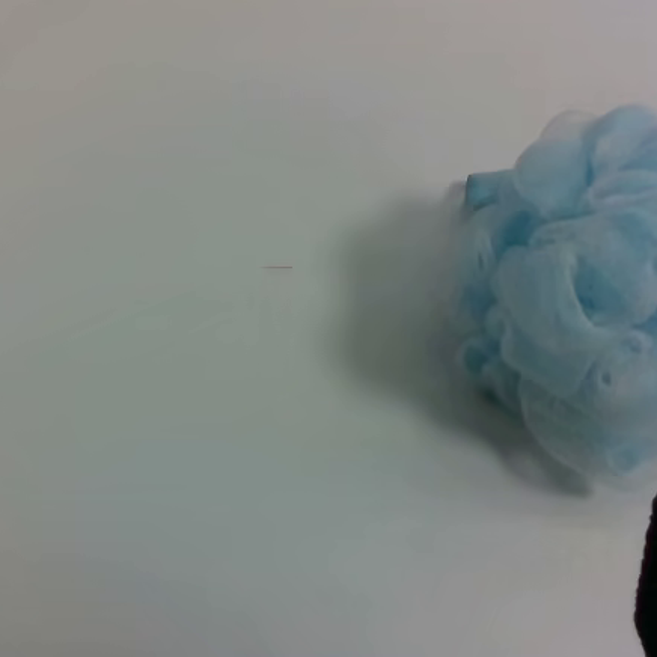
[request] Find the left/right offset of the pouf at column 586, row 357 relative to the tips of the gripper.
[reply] 12.5 centimetres to the right
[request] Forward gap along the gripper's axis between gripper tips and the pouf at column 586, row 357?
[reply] 20.5 centimetres
